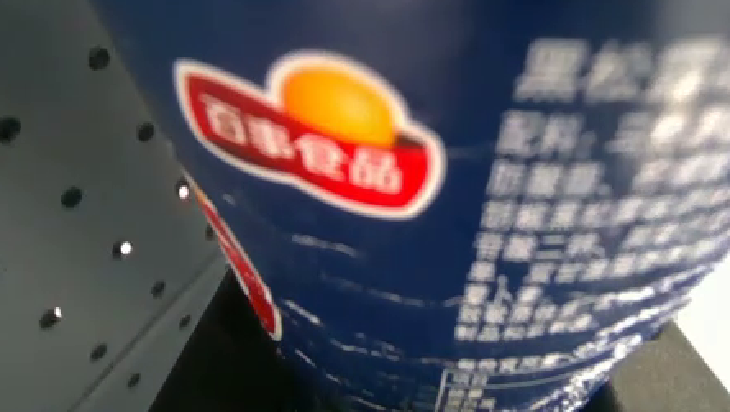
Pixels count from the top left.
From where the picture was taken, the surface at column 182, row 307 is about 185 mm away.
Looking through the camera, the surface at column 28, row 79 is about 108 mm away.
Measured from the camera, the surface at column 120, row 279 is 153 mm away.
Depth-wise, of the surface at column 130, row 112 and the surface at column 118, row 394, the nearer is the surface at column 130, row 112.
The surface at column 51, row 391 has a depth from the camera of 149 mm.
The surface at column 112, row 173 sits 135 mm from the camera.
